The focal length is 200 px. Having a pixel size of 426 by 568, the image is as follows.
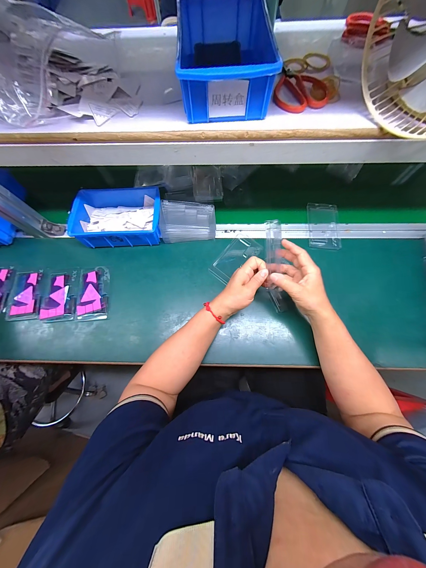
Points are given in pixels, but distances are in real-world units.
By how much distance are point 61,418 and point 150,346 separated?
94.4cm

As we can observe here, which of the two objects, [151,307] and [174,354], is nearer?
[174,354]

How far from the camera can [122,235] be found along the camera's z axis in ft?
1.493

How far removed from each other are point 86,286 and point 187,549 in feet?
1.535

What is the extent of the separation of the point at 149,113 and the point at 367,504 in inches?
20.62

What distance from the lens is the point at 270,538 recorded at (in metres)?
0.144

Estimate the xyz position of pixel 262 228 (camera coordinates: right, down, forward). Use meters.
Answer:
(0.124, -0.141, 0.500)

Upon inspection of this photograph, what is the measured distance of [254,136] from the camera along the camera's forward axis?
0.996 feet

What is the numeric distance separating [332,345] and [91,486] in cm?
36.7

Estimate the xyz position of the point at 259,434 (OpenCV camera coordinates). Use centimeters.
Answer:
(5.5, 17.5, 23.1)

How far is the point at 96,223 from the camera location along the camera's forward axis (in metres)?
0.487

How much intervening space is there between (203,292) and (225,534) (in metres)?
0.360

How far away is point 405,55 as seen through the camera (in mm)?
245

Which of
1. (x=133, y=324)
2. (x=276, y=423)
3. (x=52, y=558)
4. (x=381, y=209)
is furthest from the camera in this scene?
(x=381, y=209)

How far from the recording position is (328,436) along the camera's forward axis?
0.790 ft

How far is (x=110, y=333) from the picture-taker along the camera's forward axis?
1.420 feet

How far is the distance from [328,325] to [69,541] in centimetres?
38.0

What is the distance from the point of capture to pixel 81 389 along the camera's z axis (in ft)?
3.110

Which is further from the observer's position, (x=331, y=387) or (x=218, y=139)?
(x=331, y=387)

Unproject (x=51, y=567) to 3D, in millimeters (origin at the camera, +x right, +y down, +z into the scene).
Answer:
(-102, 178, 124)

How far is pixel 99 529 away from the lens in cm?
13.8

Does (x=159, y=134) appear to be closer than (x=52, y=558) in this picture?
No

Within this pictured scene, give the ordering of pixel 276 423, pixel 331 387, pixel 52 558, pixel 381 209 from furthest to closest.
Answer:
pixel 381 209 > pixel 331 387 > pixel 276 423 > pixel 52 558
